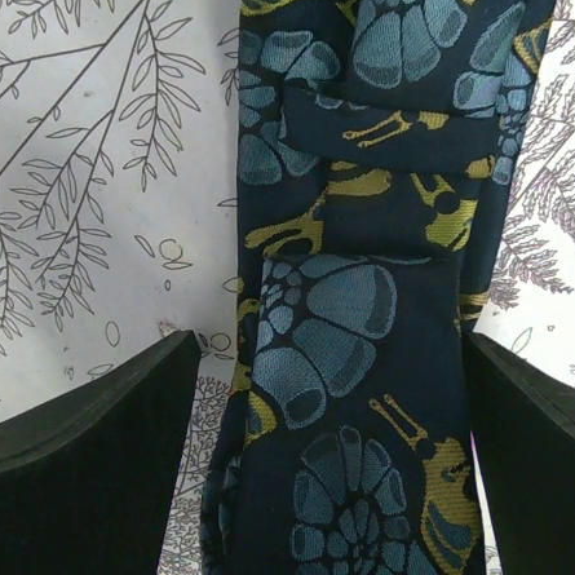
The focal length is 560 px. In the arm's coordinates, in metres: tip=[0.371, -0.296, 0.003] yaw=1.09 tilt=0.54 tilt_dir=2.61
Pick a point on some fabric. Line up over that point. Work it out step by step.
Fabric: at (390, 41)
Where the gripper would land: (330, 340)
Error right in the picture ~ 0.011 m
Error up in the picture ~ 0.074 m
Picture right, in the arm's axes = (cos(yaw), sin(yaw)) = (cos(1.09), sin(1.09)) = (0.462, 0.887)
Picture up, in the arm's axes = (-sin(yaw), cos(yaw)) = (-0.887, 0.462)
Move = error right * picture right + error up * picture up = 0.011 * (0.462, 0.887) + 0.074 * (-0.887, 0.462) = (-0.061, 0.044) m
Goal = tip + move = (0.371, -0.296) + (-0.061, 0.044) = (0.310, -0.252) m
Distance to move = sqrt((-0.061)**2 + 0.044**2) = 0.075 m
Lined up already (within 0.02 m)? 0.075 >= 0.02, so no
